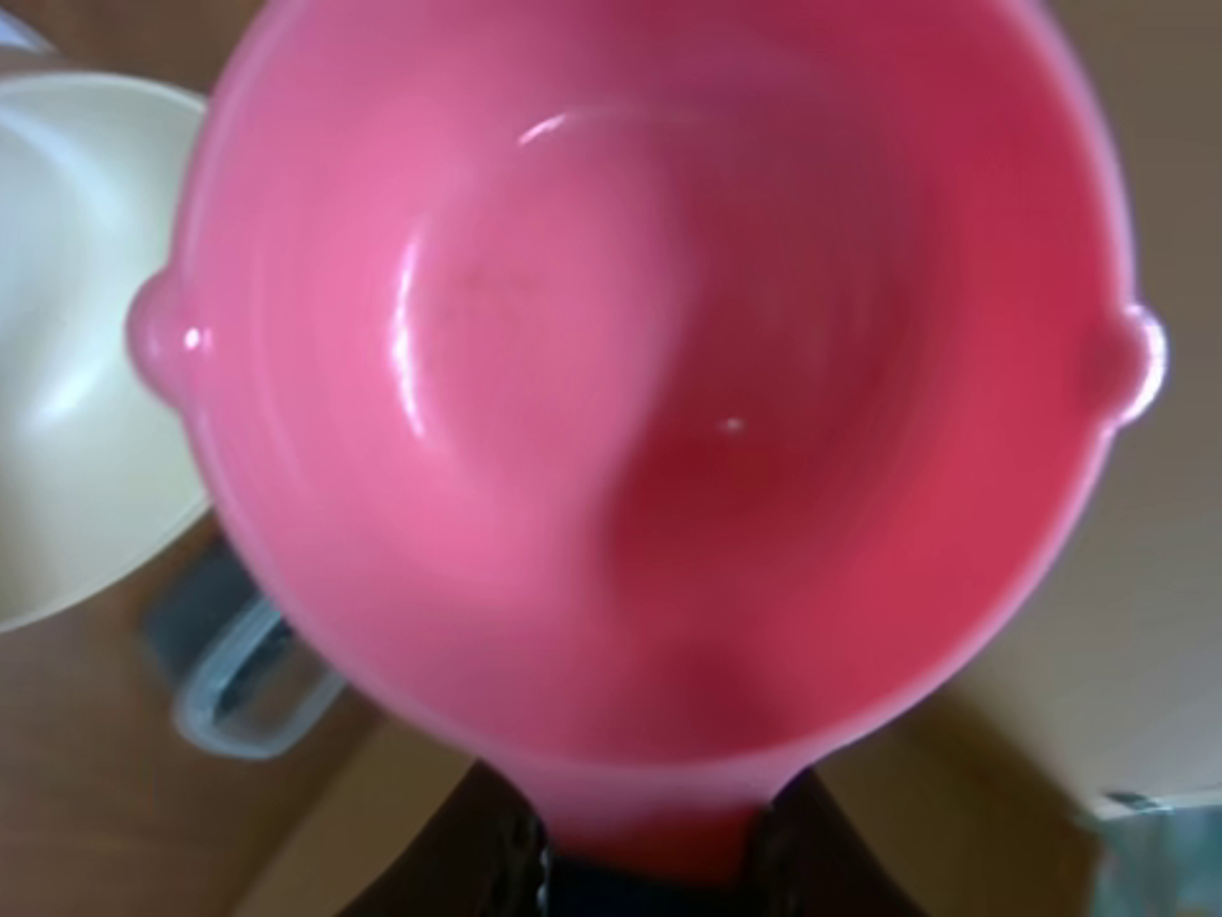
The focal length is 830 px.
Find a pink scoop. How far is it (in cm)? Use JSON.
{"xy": [650, 347], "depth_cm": 9.7}
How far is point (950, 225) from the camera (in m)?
0.085
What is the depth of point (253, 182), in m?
0.076
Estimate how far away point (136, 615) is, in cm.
45.9
